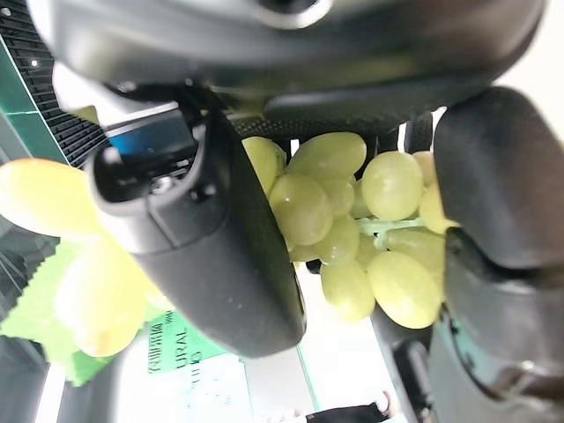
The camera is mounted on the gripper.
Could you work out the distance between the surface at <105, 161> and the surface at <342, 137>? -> 7.2cm
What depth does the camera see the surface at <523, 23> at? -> 4.0cm
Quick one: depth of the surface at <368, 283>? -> 11.3cm
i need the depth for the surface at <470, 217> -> 6.1cm
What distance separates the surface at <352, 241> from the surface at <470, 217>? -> 4.8cm
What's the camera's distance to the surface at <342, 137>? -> 9.4cm
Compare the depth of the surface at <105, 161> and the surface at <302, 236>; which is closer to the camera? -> the surface at <105, 161>
